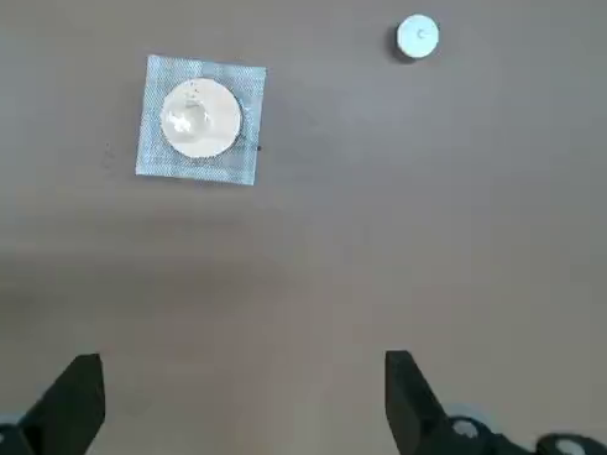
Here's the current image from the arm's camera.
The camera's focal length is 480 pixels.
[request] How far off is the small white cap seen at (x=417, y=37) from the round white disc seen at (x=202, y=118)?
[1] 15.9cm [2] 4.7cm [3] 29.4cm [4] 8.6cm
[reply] 3
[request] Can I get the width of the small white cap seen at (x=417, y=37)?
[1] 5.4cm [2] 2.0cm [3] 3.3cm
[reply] 1
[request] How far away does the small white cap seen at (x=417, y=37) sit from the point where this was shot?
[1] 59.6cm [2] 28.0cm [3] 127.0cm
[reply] 1
